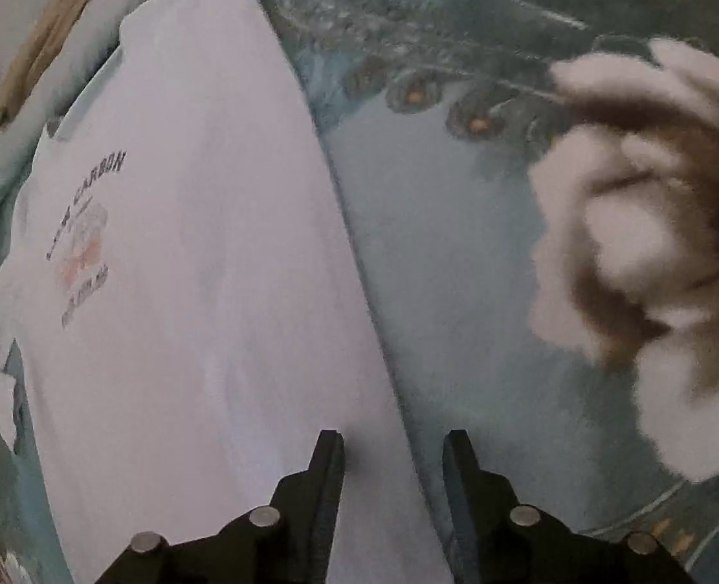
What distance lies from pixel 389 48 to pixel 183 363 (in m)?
0.178

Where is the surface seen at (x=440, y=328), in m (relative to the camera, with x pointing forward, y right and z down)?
(0.131, 0.027, 0.012)

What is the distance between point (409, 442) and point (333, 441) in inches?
1.18

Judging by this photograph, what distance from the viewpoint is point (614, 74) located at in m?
0.113

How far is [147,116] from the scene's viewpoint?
9.14 inches

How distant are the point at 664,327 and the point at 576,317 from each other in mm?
31

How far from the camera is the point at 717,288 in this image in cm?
9.0

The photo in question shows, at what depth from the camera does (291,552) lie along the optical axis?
0.068 meters

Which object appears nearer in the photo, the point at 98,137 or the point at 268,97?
the point at 268,97

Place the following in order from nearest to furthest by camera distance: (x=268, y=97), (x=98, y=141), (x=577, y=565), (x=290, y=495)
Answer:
1. (x=577, y=565)
2. (x=290, y=495)
3. (x=268, y=97)
4. (x=98, y=141)

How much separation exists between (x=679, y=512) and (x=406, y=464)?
10.4 centimetres

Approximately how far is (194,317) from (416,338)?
0.111m

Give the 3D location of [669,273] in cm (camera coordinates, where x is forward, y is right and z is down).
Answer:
(9.9, 9.9, -0.9)

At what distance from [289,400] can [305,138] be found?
0.113 metres

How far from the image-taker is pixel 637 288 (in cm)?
10.4

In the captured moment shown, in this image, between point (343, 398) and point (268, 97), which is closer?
point (343, 398)

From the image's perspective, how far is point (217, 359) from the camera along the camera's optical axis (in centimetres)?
17.2

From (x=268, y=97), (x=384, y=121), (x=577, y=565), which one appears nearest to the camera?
(x=577, y=565)

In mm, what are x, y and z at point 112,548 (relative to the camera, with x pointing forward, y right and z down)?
(206, -191, 181)

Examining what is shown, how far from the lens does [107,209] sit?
237mm

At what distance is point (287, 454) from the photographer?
5.93 inches

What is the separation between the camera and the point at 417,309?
13.6 cm
